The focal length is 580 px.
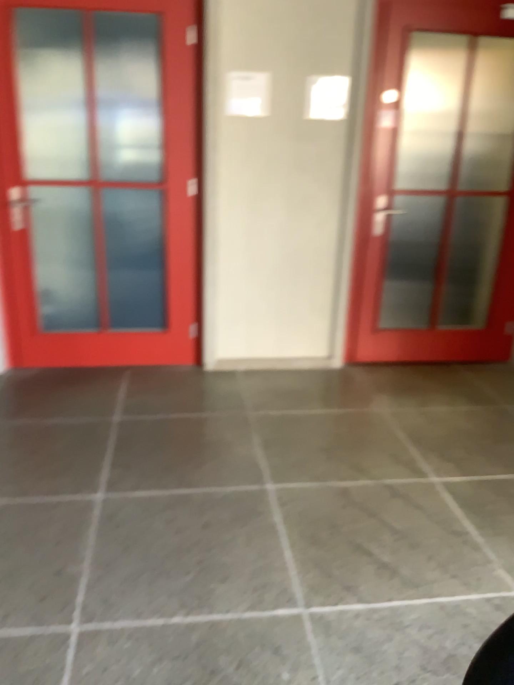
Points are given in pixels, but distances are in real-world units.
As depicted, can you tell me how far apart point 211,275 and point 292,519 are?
1674mm

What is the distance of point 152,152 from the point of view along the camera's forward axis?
329 centimetres

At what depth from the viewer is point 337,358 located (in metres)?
3.78

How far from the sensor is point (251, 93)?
317 centimetres

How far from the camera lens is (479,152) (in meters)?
3.44

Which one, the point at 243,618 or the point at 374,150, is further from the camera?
the point at 374,150

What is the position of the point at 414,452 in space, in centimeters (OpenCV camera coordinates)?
(75, 53, 276)

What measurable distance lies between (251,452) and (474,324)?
220 cm

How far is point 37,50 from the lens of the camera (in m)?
3.75

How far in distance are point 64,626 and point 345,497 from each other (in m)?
1.17

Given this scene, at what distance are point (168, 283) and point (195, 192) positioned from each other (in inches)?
22.1

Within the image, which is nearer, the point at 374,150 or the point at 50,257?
the point at 374,150

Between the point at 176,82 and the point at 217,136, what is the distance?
1.15ft

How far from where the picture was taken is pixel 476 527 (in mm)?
2238

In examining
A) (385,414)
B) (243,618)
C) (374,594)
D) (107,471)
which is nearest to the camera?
(243,618)

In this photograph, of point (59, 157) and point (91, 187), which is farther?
point (59, 157)

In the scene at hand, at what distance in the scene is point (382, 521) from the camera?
2.25 m

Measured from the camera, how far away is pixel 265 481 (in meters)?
2.49

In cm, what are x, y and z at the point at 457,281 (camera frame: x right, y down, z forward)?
(143, -43, 415)

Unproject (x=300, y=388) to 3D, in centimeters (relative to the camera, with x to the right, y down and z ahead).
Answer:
(25, 28, 341)

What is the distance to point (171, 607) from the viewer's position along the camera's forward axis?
71.0 inches

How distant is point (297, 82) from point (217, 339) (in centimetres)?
154

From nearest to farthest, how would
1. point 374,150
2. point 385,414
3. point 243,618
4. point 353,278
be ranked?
point 243,618 → point 385,414 → point 374,150 → point 353,278
